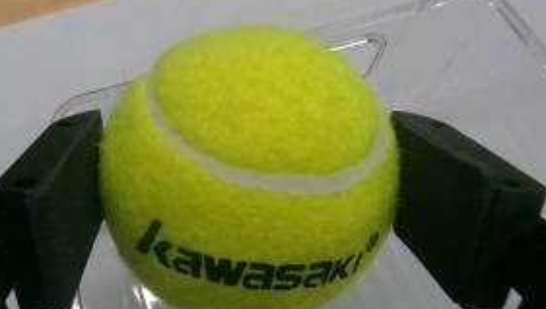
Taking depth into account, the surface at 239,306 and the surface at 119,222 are 3.2 centimetres apart.
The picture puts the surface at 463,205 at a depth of 8.8 centimetres.
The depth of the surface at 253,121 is 8.4 centimetres.
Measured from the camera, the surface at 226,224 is 7.9 centimetres away.
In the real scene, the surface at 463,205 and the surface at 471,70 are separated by 17.5 centimetres, point to point.
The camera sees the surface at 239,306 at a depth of 8.7 centimetres.
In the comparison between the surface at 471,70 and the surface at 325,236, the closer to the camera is the surface at 325,236.
